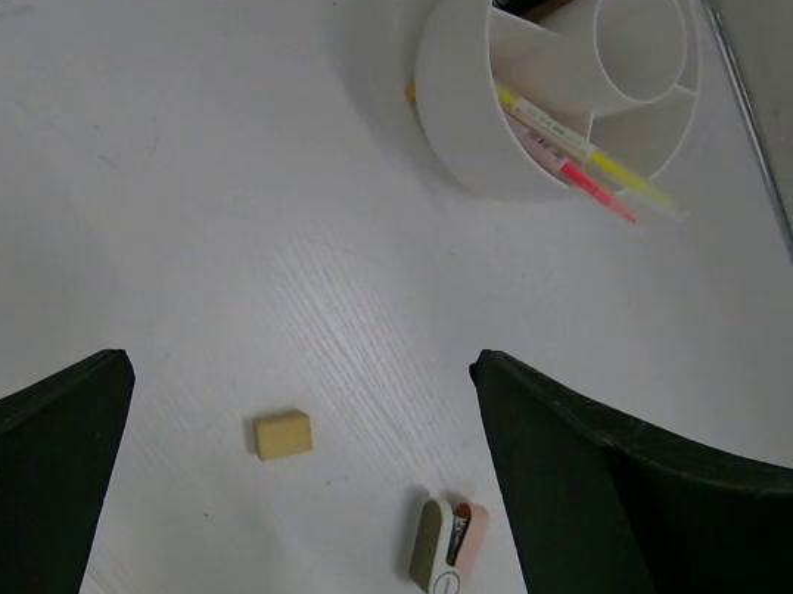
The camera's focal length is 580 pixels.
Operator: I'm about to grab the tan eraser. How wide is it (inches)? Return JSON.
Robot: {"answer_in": 1.3}
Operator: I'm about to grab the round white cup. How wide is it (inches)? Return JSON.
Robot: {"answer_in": 2.3}
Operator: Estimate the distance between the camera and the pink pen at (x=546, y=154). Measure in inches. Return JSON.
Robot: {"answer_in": 11.9}
